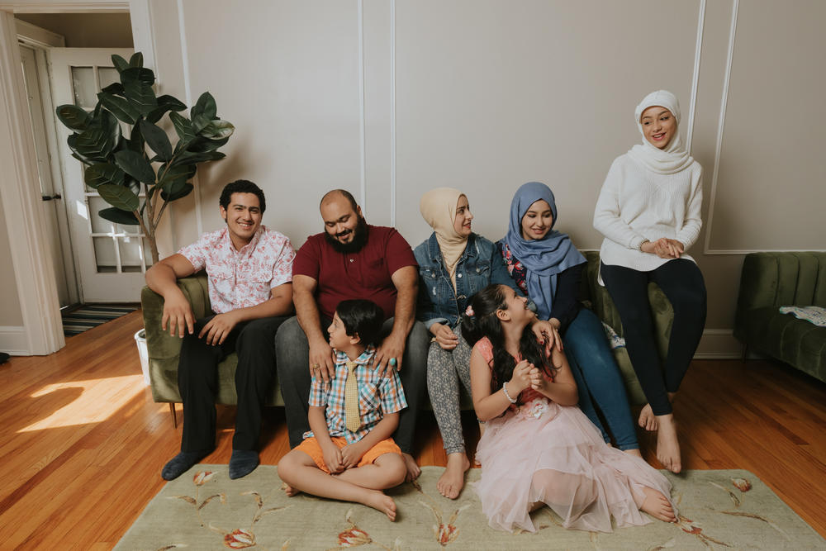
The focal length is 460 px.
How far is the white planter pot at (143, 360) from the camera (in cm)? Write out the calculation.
Endpoints: (139, 330), (147, 385)
Actual size ≈ 29.5 cm
Size in pixels = √((147 - 139)² + (385 - 330)²) = 56 px
Depth = focal length × actual size / size in pixels = 460 × 29.5 / 56 = 242.3 cm
